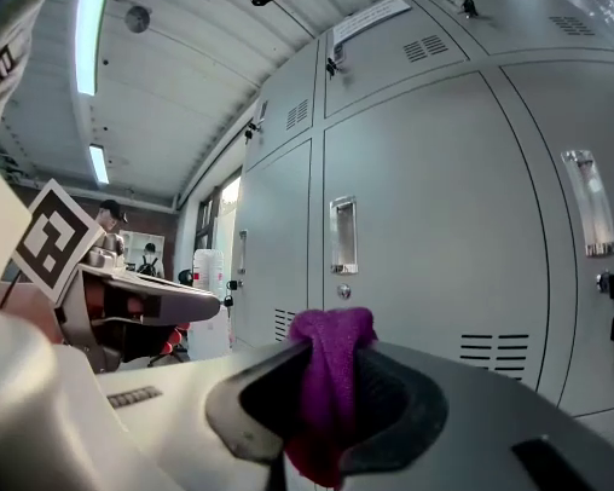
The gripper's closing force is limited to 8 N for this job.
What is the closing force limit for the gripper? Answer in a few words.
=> 8 N
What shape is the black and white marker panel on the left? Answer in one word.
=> Square
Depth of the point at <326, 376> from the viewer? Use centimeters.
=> 7.9 centimeters.
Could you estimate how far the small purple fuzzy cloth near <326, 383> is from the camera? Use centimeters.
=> 7.8 centimeters.
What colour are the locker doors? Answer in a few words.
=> Light grey
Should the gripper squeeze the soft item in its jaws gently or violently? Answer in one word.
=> Gently
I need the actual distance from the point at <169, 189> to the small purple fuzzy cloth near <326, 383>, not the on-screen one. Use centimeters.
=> 461.5 centimeters.
